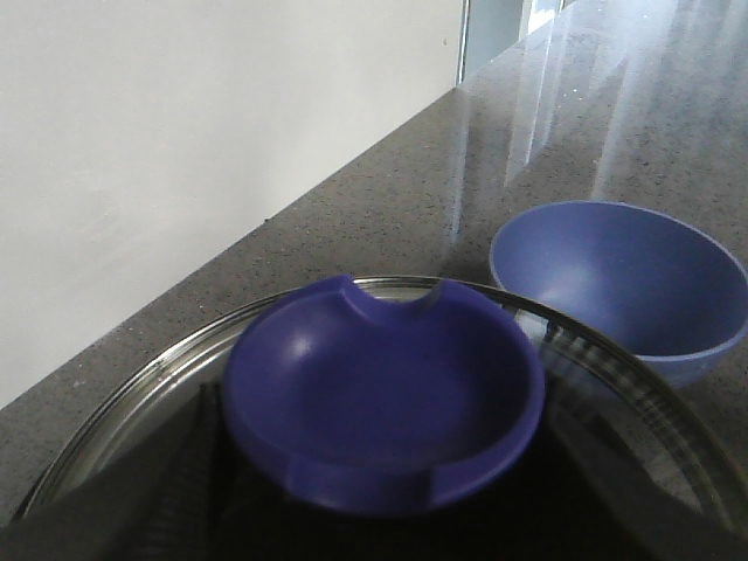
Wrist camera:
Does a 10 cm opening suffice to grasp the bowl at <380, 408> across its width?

yes

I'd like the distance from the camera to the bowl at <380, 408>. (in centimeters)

10.1 cm

